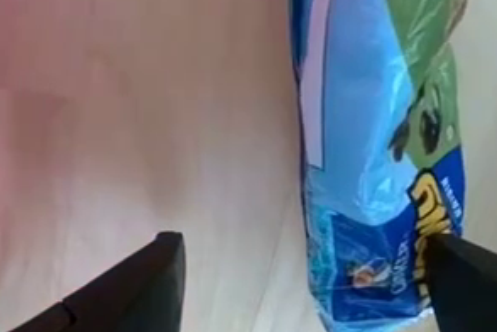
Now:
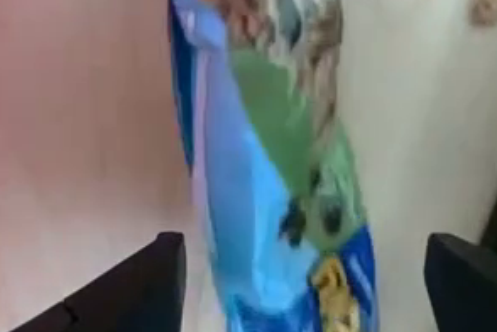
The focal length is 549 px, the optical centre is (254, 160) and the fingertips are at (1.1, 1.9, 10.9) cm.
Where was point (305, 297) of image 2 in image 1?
[404, 210]
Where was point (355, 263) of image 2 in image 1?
[447, 185]
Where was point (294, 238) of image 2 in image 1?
[398, 152]
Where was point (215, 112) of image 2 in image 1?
[343, 4]
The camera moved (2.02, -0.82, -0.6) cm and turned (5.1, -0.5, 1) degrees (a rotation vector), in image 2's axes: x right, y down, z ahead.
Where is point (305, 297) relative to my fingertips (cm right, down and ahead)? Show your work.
Match in image 1: (404, 210)
Lens distortion: small
With the camera's turn undone = (404, 210) rotated by (-5.1, 0.5, -1) degrees = (412, 257)
Parallax in x = 412 - 305 = 107 px
Pixels from centre = 412 - 254 = 158 px
Depth = (focal length · move right - pixels from centre · move ahead) / parallax = (549 · 2.02 - 158 · (-0.6)) / 107 = (1108.98 - (-94.8)) / 107 = 1203.78 / 107 = 11.3 cm
Right of the camera = (x - centre x) · depth / focal length = (305 - 254) · 11.3 / 549 = 1.0 cm
Down from the camera = (y - centre y) · depth / focal length = (297 - 160) · 11.3 / 549 = 2.8 cm
Offset = (right, down, depth) - fingertips = (1.0, 2.8, 11.3) - (1.1, 1.9, 10.9) = (-0.1, 0.9, 0.4) cm
Between the fingers? yes
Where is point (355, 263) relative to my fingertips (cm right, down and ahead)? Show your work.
Match in image 1: (447, 185)
Lens distortion: small
With the camera's turn undone = (447, 185) rotated by (-5.1, 0.5, -1) degrees = (455, 231)
Parallax in x = 455 - 355 = 100 px
Pixels from centre = 455 - 254 = 201 px
Depth = (focal length · move right - pixels from centre · move ahead) / parallax = (549 · 2.02 - 201 · (-0.6)) / 100 = (1108.98 - (-120.6)) / 100 = 1229.58 / 100 = 12.3 cm
Right of the camera = (x - centre x) · depth / focal length = (355 - 254) · 12.3 / 549 = 2.3 cm
Down from the camera = (y - centre y) · depth / focal length = (263 - 160) · 12.3 / 549 = 2.3 cm
Offset = (right, down, depth) - fingertips = (2.3, 2.3, 12.3) - (1.1, 1.9, 10.9) = (1.2, 0.4, 1.4) cm
Between the fingers? maybe
